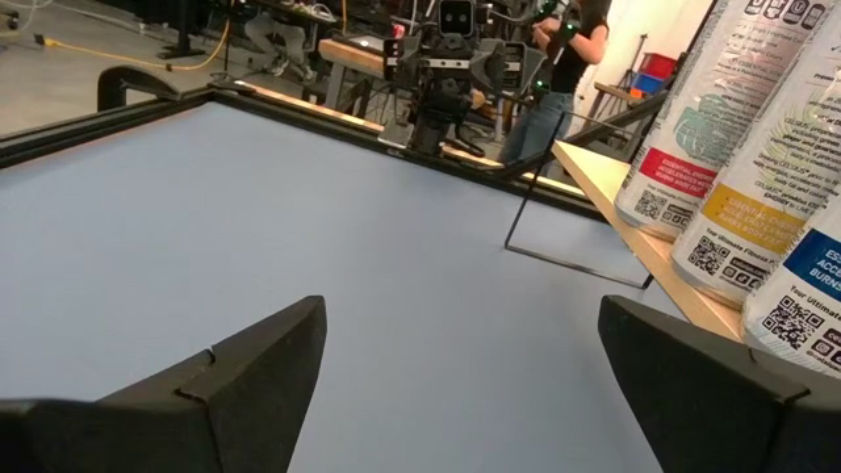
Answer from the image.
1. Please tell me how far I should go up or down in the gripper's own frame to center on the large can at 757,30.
0.084 metres up.
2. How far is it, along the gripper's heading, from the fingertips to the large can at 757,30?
0.149 metres.
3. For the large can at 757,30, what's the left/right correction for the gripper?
0.164 metres right.
